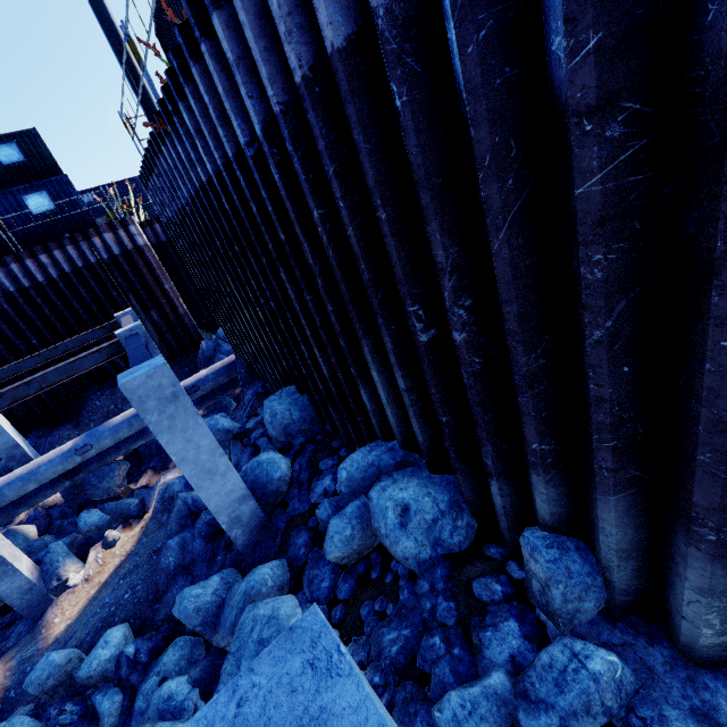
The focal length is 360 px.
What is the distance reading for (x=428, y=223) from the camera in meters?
2.45

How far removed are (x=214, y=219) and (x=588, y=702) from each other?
7.31 m

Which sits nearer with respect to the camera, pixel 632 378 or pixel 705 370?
pixel 705 370

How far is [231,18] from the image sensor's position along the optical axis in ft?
10.3

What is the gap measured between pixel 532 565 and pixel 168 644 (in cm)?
612

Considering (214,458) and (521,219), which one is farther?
(214,458)

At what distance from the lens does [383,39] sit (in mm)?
2025

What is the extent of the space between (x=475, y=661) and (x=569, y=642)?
0.77 metres

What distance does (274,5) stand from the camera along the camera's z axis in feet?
8.36

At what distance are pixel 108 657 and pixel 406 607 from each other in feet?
17.0

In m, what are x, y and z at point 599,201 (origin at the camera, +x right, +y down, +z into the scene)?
(1.04, -0.72, 1.61)

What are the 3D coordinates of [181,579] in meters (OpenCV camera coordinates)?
(-3.43, 4.07, 6.84)

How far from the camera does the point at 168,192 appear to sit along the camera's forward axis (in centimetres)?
780

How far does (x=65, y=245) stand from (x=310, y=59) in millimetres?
17488

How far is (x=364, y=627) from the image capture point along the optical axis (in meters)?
3.94

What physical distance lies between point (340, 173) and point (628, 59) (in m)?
2.05

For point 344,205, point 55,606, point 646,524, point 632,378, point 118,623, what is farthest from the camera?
point 55,606

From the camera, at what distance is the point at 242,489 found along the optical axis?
5773 millimetres

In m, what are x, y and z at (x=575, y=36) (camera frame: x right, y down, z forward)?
(0.81, -1.25, 1.39)

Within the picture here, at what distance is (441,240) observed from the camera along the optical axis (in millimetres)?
2449

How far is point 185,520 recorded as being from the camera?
26.0ft

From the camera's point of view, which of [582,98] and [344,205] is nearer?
[582,98]

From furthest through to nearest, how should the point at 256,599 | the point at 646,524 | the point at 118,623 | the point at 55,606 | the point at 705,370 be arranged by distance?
the point at 55,606 > the point at 118,623 > the point at 256,599 > the point at 646,524 > the point at 705,370
